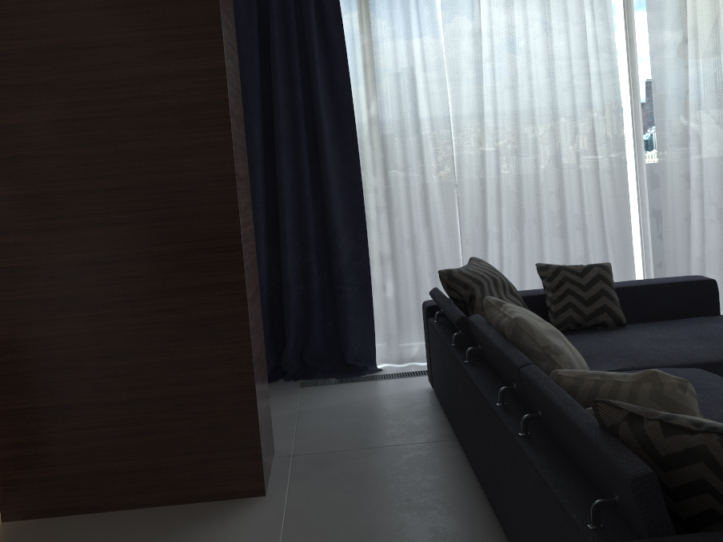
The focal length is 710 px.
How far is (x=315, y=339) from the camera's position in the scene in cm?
450

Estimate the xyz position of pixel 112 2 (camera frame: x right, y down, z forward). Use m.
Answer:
(-0.96, -1.03, 2.63)

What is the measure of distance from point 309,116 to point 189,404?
2166 millimetres

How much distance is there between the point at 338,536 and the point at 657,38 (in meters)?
3.58

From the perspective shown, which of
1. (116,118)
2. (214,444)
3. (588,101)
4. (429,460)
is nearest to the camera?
(116,118)

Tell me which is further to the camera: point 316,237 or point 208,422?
point 316,237

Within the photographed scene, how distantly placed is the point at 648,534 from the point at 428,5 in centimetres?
361

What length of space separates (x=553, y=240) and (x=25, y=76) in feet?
10.6

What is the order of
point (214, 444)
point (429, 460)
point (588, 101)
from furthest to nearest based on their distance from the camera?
1. point (588, 101)
2. point (429, 460)
3. point (214, 444)

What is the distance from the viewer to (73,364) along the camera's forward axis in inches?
110

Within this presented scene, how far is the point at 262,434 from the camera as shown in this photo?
296 cm

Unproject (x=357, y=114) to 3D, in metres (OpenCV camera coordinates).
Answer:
(-0.03, -0.99, 4.39)

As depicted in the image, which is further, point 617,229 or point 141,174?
point 617,229

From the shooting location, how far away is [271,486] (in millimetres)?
2993

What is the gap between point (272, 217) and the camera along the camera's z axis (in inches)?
175

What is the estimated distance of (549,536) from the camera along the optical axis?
72.3 inches

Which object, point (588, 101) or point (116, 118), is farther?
point (588, 101)

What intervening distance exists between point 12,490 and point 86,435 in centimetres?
36

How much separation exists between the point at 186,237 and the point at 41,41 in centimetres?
94

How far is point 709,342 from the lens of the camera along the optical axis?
3.36 metres

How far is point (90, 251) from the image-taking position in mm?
2750

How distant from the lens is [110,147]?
270 cm

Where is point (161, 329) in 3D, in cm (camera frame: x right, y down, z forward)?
(-79, 23, 280)
